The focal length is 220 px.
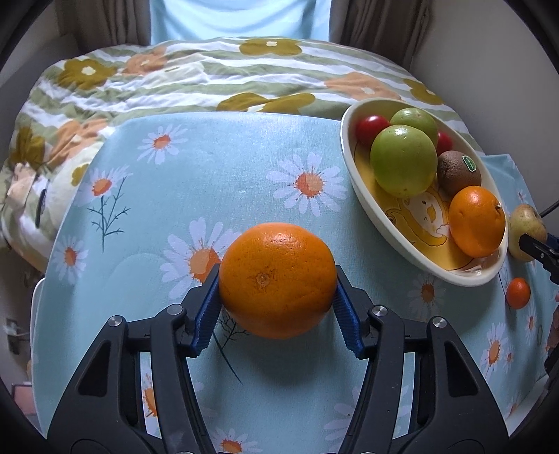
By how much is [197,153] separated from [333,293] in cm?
15.2

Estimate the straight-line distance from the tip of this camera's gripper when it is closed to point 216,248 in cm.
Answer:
4.2

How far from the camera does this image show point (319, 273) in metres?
0.089

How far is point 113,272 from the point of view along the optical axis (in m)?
0.116

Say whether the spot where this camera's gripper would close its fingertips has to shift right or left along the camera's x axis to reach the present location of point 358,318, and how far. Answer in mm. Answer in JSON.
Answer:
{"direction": "right", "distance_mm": 30}

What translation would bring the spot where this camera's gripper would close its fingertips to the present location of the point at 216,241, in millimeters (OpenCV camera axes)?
(-40, -17, 5)

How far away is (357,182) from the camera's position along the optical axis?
122mm

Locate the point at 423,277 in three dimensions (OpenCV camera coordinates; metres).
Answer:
(0.109, 0.048, 0.130)

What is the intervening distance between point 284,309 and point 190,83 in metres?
0.720

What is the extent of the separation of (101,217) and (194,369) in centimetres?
13.8

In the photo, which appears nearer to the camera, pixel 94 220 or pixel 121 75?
pixel 94 220

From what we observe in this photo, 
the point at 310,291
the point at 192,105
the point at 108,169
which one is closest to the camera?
the point at 310,291

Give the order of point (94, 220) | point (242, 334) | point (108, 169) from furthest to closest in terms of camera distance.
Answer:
point (108, 169), point (94, 220), point (242, 334)

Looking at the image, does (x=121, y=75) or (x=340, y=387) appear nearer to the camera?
(x=340, y=387)

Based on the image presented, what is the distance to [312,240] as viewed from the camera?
0.324 ft

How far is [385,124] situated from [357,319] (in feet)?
0.523

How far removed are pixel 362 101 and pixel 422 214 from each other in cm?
11.4

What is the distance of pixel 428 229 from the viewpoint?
0.143m

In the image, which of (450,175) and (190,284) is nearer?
(190,284)

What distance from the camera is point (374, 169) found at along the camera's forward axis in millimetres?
143

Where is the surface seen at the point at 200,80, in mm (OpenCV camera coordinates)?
(-255, -433, 570)

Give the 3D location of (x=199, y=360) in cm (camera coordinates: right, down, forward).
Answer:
(-4.6, 8.6, 9.8)

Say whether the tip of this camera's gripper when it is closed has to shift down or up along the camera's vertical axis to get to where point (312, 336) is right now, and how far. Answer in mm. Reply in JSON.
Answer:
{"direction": "down", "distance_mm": 37}

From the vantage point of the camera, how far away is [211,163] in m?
0.167

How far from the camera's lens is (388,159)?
0.419 feet

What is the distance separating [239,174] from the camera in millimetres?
163

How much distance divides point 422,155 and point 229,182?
0.462ft
